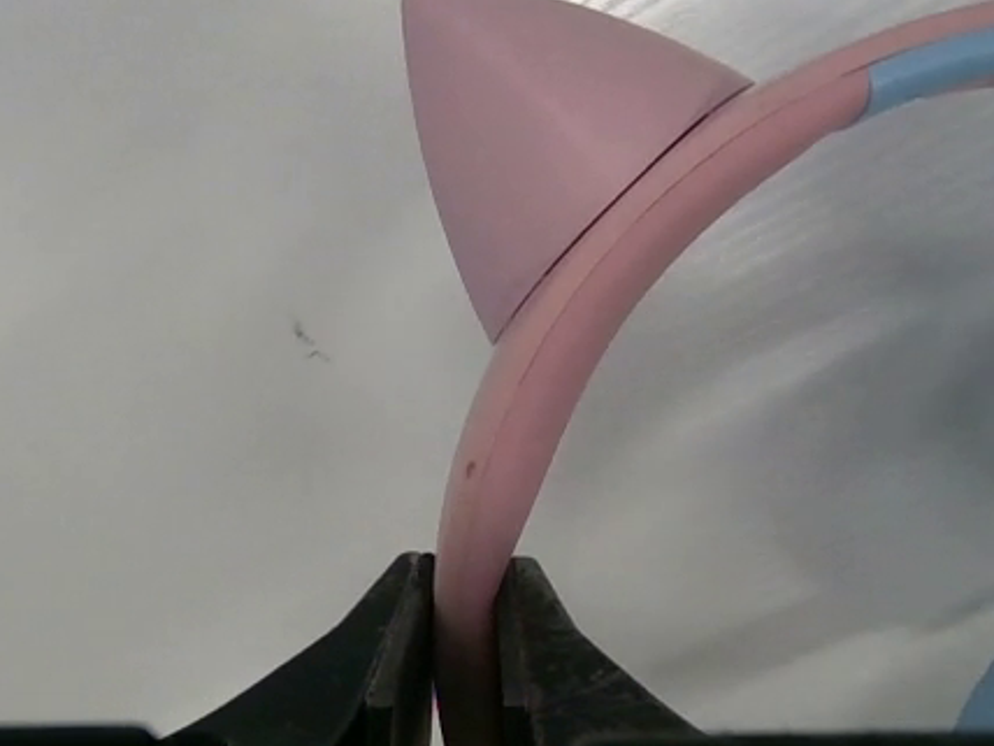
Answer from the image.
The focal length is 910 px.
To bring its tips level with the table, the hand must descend 9.3 cm.
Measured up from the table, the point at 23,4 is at 0.0 cm.
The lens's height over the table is 23.4 cm.
